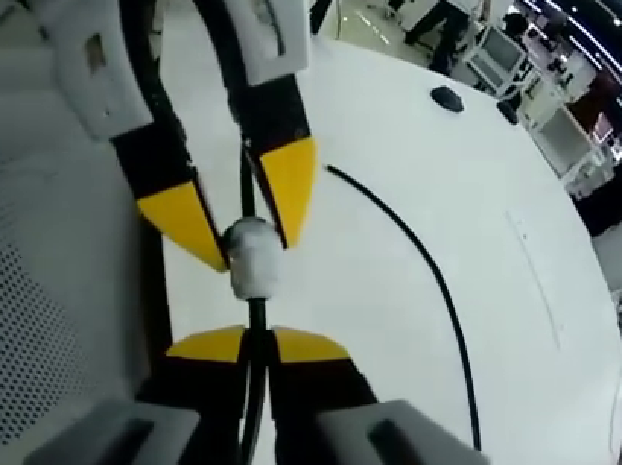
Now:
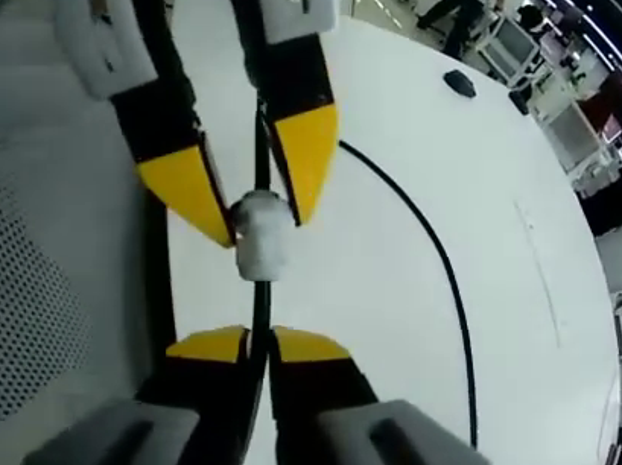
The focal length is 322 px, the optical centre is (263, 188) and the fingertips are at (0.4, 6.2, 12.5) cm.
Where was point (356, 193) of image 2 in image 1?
[343, 212]
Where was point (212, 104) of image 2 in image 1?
[200, 131]
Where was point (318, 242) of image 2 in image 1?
[307, 260]
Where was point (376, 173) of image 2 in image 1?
[362, 193]
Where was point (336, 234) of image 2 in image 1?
[326, 250]
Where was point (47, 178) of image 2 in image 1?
[46, 204]
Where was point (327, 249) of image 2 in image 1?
[317, 266]
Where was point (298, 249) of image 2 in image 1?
[289, 266]
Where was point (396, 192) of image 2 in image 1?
[382, 209]
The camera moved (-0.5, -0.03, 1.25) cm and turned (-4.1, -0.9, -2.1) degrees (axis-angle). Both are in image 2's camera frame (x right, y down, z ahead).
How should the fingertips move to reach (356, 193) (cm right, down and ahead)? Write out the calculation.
In image 1: (343, 212)
Lens distortion: small
Corrected for the turn = (343, 212) rotated by (4.1, 0.9, 2.1) degrees = (348, 192)
Shift in x = 348 - 356 = -8 px, too small to triangulate
Depth by eye: about 31.8 cm
Right of the camera: about 9.4 cm
Down from the camera: about 0.6 cm
From the fingertips = (right, down, depth) - fingertips = (9.4, 0.6, 31.8) - (0.4, 6.2, 12.5) = (9.0, -5.6, 19.3) cm
Would closing now pinch that exact spot? no
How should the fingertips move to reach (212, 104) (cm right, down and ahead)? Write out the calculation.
In image 1: (200, 131)
Lens distortion: small
Corrected for the turn = (200, 131) rotated by (4.1, 0.9, 2.1) degrees = (207, 105)
Shift in x = 207 - 212 = -5 px, too small to triangulate
Depth by eye: about 32.1 cm
Right of the camera: about -5.3 cm
Down from the camera: about -8.7 cm
From the fingertips = (right, down, depth) - fingertips = (-5.3, -8.7, 32.1) - (0.4, 6.2, 12.5) = (-5.7, -14.9, 19.6) cm
Would closing now pinch that exact spot? no
